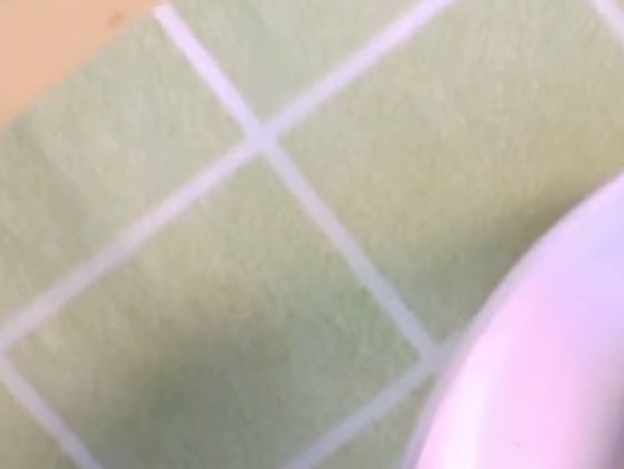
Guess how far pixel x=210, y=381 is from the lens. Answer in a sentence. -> It's roughly 18.4 cm from the lens.
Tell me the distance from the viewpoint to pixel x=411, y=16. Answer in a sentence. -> Pixel x=411, y=16 sits about 17.7 cm away.
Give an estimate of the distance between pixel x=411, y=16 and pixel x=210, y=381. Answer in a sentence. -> It comes to 5.7 cm.
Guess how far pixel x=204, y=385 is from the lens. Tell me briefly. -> Estimated at 18.4 cm.
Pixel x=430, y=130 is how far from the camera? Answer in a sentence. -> I'd estimate 18.0 cm.
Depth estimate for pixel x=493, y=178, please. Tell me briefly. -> 18.0 cm.
